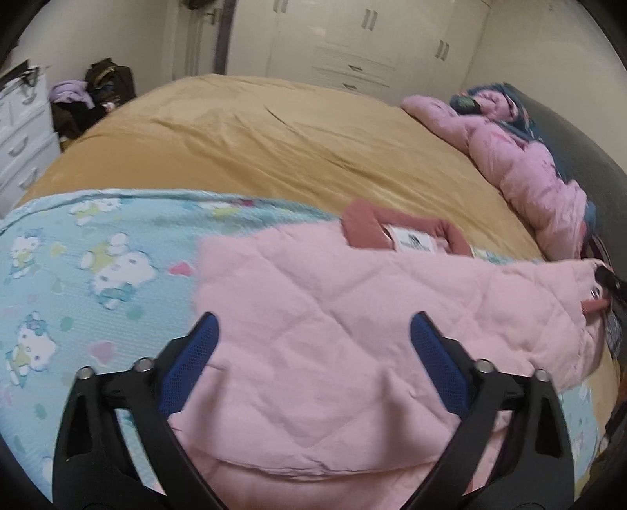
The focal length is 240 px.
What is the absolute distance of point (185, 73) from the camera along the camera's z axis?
6.450ft

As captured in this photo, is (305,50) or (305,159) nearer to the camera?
(305,159)

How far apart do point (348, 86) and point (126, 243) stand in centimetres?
241.5

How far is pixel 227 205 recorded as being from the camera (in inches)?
13.19

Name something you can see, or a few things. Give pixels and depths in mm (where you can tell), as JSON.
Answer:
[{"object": "pink quilted jacket", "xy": [333, 321], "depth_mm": 196}, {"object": "collar", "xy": [366, 230], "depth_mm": 302}, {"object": "cartoon-cat blanket", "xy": [98, 267]}]

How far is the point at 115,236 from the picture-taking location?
0.843 feet

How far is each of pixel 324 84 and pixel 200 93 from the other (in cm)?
163.9

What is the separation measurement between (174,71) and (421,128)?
112.78 inches

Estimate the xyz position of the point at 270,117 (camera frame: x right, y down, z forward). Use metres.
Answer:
(-0.130, -0.408, 0.654)

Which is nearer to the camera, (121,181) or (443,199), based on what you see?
(121,181)

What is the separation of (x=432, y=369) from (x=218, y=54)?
272.2 cm

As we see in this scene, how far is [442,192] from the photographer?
564 millimetres

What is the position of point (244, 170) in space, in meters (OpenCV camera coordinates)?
(-0.123, -0.142, 0.407)

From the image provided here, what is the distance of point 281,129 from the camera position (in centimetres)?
58.8

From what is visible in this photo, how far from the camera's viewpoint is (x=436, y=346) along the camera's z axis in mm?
83

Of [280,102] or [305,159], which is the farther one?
[280,102]

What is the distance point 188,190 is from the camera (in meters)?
0.338

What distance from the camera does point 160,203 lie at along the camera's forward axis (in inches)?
12.35
